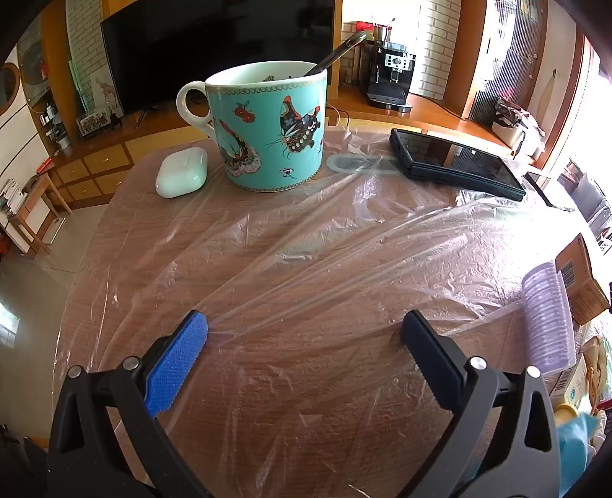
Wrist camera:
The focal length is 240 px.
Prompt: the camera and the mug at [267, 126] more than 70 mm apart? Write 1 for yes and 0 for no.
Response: 1

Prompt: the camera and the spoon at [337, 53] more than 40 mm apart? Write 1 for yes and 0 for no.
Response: 1

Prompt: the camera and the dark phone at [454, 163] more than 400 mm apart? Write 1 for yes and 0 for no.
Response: 0

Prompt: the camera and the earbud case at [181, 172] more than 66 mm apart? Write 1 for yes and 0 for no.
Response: 1

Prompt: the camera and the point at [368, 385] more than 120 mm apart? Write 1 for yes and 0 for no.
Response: 0

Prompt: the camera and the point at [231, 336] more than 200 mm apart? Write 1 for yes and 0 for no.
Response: 0

